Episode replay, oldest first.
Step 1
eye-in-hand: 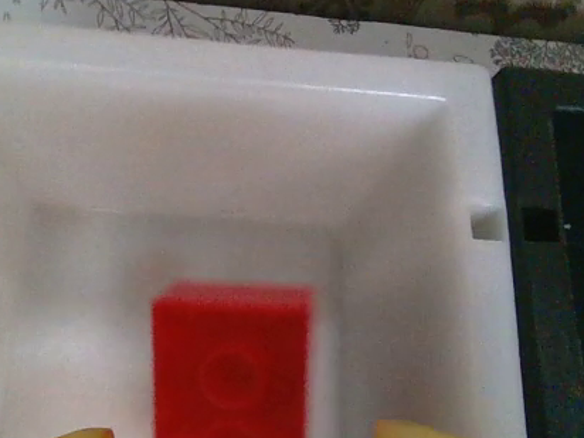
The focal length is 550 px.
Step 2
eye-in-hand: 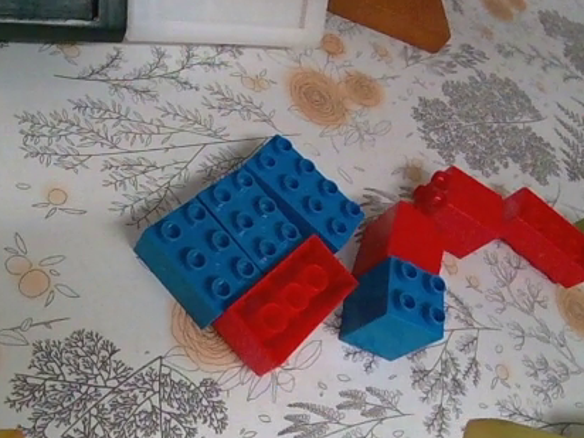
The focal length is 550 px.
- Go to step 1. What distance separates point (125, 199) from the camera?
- 0.159 meters.
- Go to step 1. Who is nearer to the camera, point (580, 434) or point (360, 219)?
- Point (580, 434).
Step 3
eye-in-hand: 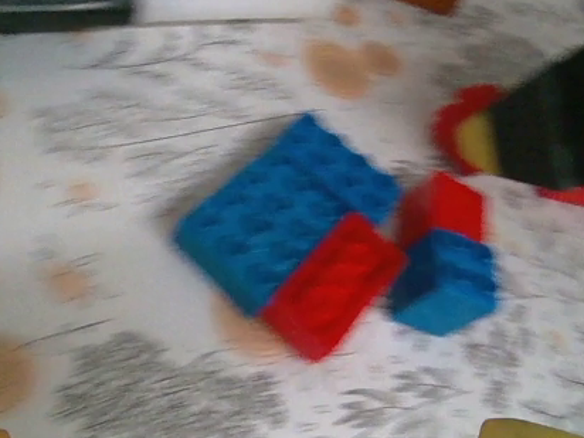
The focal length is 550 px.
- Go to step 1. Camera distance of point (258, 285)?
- 0.172 meters.
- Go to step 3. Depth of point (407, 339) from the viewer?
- 0.262 meters.
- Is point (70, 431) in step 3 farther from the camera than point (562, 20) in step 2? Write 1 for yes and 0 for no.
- 0
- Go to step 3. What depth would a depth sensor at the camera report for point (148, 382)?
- 0.196 meters.
